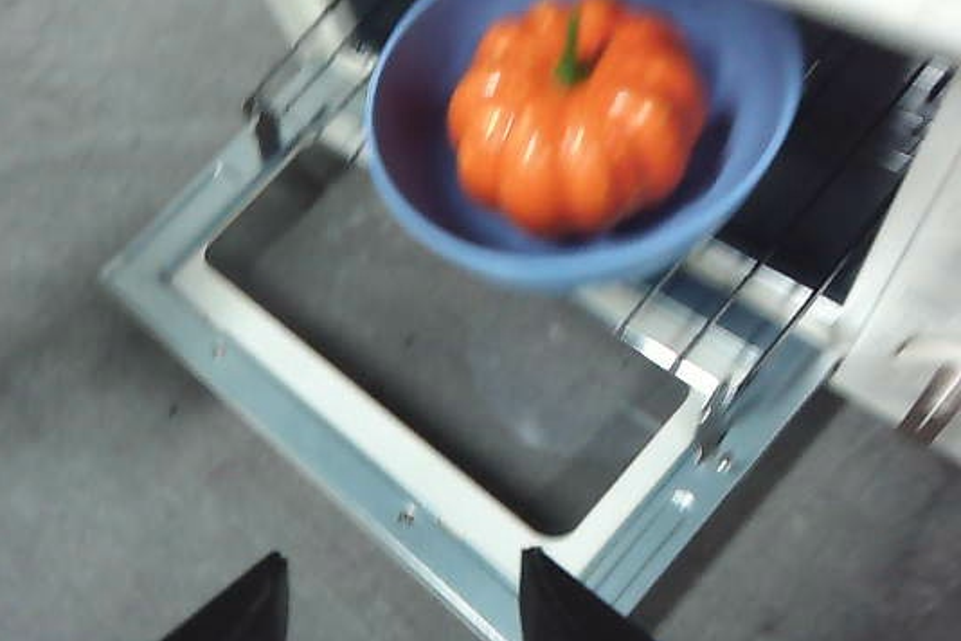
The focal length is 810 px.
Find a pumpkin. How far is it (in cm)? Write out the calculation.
Position in the image: (576, 105)
Endpoints: (518, 226), (636, 8)
Size in the image = sqrt((636 - 518)**2 + (226 - 8)**2) = 248 px
Real size ~ 7.9 cm
Distance from the camera = focal length * real size / size in the image = 810 * 7.9 / 248 = 25.8 cm
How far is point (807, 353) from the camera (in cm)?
29.9
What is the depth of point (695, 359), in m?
0.32
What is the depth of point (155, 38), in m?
0.51
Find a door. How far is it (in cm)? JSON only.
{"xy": [351, 440], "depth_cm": 33.6}
